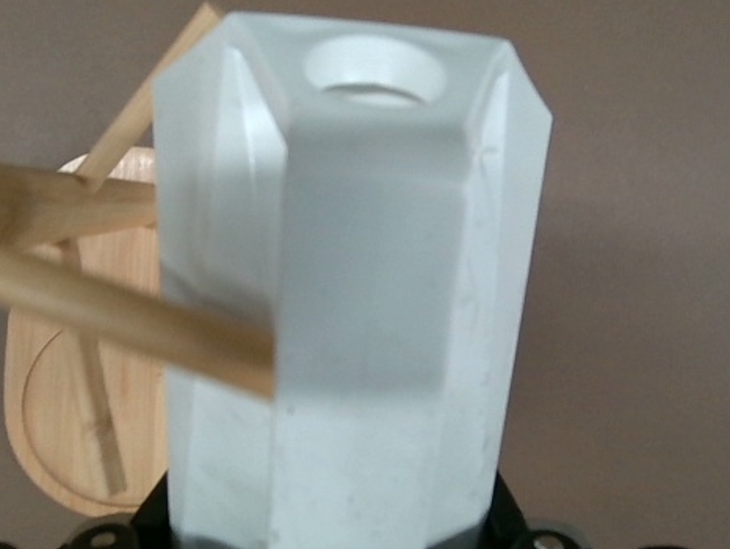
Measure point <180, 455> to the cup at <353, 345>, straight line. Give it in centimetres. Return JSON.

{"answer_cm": 4.7}

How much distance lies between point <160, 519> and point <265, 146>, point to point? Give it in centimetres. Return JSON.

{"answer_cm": 8.1}

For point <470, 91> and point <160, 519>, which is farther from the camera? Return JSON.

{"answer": "point <160, 519>"}

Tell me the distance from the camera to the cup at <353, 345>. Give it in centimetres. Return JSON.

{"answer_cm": 10.0}

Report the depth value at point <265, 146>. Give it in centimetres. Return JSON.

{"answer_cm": 9.9}

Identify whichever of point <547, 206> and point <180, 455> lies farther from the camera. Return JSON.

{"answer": "point <547, 206>"}

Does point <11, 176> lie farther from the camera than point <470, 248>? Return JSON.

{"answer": true}

